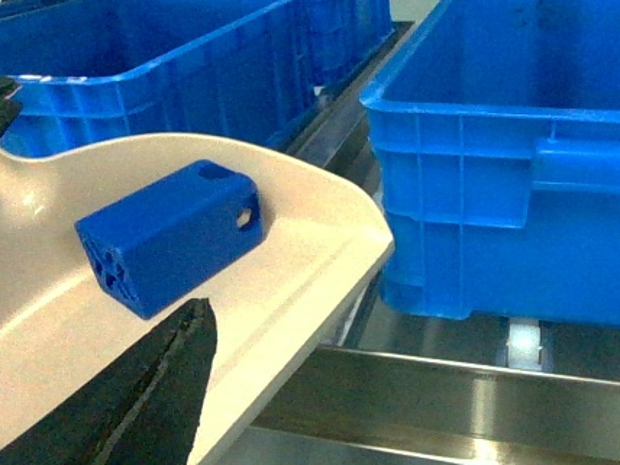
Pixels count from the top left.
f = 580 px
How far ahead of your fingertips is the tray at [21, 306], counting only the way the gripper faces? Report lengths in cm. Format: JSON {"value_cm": 14}
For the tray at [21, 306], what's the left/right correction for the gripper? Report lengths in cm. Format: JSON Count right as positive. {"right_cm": -20}
